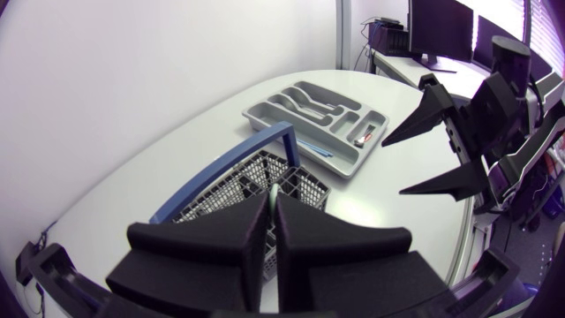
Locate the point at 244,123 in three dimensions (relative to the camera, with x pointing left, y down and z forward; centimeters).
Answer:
(9.7, -6.7, 63.9)

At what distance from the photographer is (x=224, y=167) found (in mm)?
200

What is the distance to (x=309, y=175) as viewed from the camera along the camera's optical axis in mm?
299

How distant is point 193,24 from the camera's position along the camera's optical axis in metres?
0.55

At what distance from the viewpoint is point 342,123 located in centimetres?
55.2

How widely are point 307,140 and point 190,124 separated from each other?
418 millimetres

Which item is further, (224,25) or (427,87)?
(224,25)

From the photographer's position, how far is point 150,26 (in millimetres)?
450

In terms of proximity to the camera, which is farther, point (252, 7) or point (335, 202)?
point (252, 7)

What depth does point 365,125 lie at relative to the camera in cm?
55.5

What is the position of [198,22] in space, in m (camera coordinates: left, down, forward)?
(0.261, -0.417, 0.561)

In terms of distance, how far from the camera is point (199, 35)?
0.59 m

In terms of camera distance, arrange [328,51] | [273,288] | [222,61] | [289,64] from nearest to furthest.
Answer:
[273,288] < [222,61] < [289,64] < [328,51]

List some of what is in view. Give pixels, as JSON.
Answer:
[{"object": "green utensil", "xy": [275, 187]}, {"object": "organizer", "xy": [264, 115]}, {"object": "basket", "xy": [238, 185]}]

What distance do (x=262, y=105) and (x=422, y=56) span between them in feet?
4.38

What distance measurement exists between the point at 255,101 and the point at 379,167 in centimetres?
49.7

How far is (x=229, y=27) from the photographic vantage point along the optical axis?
0.66 m

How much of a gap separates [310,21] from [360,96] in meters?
0.57
